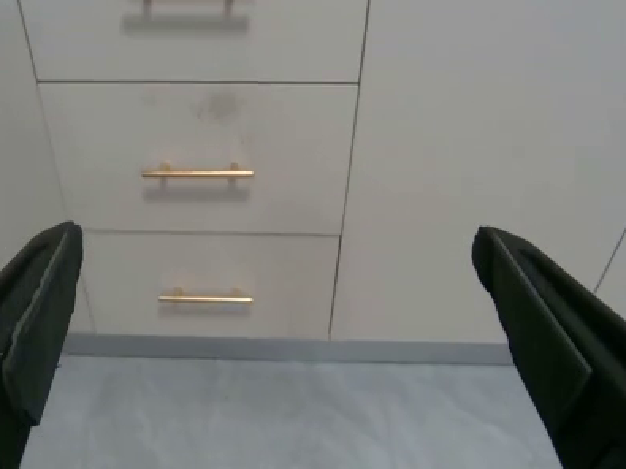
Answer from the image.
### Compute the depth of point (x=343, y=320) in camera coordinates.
about 93.2 centimeters

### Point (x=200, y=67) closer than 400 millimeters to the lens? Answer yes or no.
no

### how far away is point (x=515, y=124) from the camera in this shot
about 74.5 centimeters

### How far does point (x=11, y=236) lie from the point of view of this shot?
about 77.5 centimeters

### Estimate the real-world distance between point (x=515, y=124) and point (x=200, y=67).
about 42.9 centimeters

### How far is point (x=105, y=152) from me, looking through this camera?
about 69.8 centimeters

